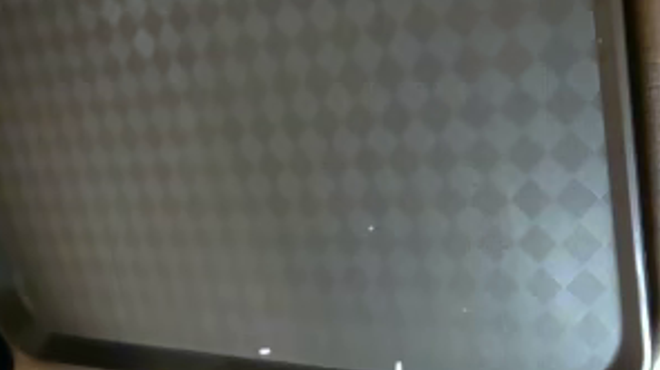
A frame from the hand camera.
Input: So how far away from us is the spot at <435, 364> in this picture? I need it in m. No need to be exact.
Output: 0.31 metres
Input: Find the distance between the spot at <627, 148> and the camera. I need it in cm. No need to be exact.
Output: 24 centimetres
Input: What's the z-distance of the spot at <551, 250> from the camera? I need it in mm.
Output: 268 millimetres
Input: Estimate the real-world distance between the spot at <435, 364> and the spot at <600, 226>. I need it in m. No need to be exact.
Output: 0.10 metres
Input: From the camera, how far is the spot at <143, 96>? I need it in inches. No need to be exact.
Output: 15 inches
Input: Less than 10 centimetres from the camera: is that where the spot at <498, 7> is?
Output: no
